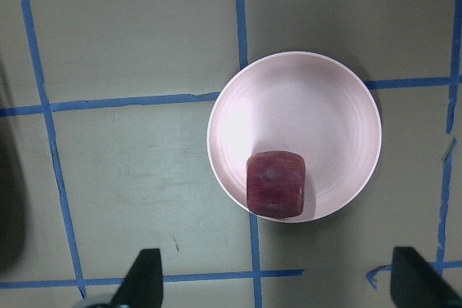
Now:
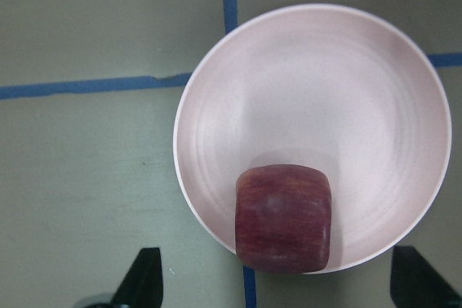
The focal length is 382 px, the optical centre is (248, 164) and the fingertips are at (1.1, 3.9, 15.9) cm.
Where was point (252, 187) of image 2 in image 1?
[257, 163]
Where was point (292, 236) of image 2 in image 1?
[281, 191]
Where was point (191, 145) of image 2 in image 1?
[217, 139]
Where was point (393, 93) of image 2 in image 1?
[347, 106]
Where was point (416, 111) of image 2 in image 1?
[361, 117]
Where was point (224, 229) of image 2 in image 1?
[238, 194]
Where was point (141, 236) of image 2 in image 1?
[182, 200]
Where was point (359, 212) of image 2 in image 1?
[326, 182]
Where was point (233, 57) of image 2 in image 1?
[244, 83]
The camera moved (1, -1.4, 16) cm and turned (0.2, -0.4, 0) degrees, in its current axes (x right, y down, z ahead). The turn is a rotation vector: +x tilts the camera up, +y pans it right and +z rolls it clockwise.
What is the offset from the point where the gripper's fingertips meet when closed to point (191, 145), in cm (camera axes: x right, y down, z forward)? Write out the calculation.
Match in image 1: (217, 139)
Lens distortion: small
Without the rotation = (217, 139) rotated by (-0.2, 0.4, 0) degrees = (220, 140)
Shift in x = 220 - 191 = 29 px
Pixels from centre = 220 - 248 = -28 px
Depth = (focal length * move right - pixels from centre * move ahead) / shift = (382 * 1 - (-28) * 16) / 29 = (382 - (-448)) / 29 = 830 / 29 = 28.6 cm
Right of the camera = (x - centre x) * depth / focal length = (191 - 248) * 28.6 / 382 = -4.3 cm
Down from the camera = (y - centre y) * depth / focal length = (145 - 164) * 28.6 / 382 = -1.4 cm
From the fingertips = (right, down, depth) - fingertips = (-4.3, -1.4, 28.6) - (1.1, 3.9, 15.9) = (-5.4, -5.3, 12.7) cm
Between the fingers? no
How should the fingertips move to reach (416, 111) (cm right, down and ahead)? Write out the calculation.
Match in image 1: (361, 117)
Lens distortion: small
Without the rotation = (361, 117) rotated by (-0.2, 0.4, 0) degrees = (364, 118)
Shift in x = 364 - 416 = -52 px
Pixels from centre = 364 - 248 = 116 px
Depth = (focal length * move right - pixels from centre * move ahead) / shift = (382 * 1 - 116 * 16) / (-52) = (382 - 1856) / (-52) = -1474 / (-52) = 28.3 cm
Right of the camera = (x - centre x) * depth / focal length = (416 - 248) * 28.3 / 382 = 12.4 cm
Down from the camera = (y - centre y) * depth / focal length = (111 - 164) * 28.3 / 382 = -3.9 cm
From the fingertips = (right, down, depth) - fingertips = (12.4, -3.9, 28.3) - (1.1, 3.9, 15.9) = (11.3, -7.8, 12.4) cm
Between the fingers? no
